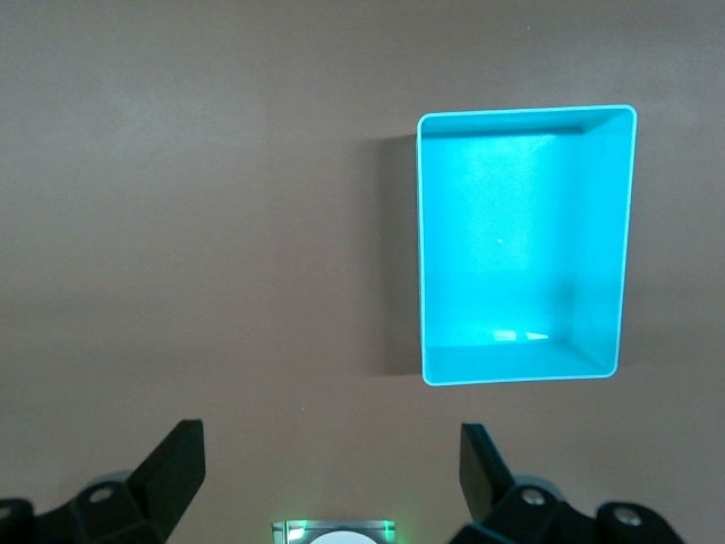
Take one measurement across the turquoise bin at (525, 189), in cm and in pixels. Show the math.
Physical size ≈ 25.0 cm
Edges: (419, 246), (625, 244)
Apparent size = sqrt((625 - 419)^2 + (246 - 244)^2) = 206 px
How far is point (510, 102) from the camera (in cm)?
57.0
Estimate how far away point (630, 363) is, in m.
0.644
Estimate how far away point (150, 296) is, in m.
0.621
